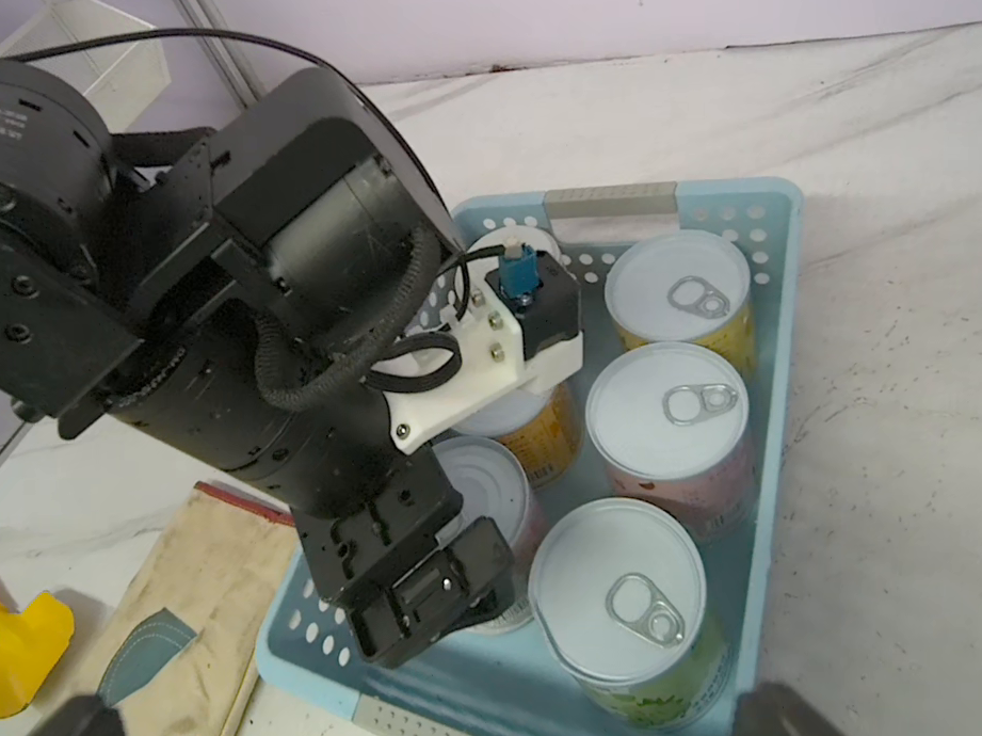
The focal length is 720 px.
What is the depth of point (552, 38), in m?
0.68
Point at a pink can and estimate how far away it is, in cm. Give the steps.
Location: (670, 410)
Edges: (599, 454), (747, 434)
Size in pixels = √((747 − 599)² + (454 − 434)²) = 149 px
Physical size ≈ 6.6 cm
Distance = focal length × physical size ÷ size in pixels = 720 × 6.6 ÷ 149 = 31.9 cm
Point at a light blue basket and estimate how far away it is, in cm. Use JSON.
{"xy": [484, 703], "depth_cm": 35.8}
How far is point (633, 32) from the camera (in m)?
0.63
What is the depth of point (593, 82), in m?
0.65
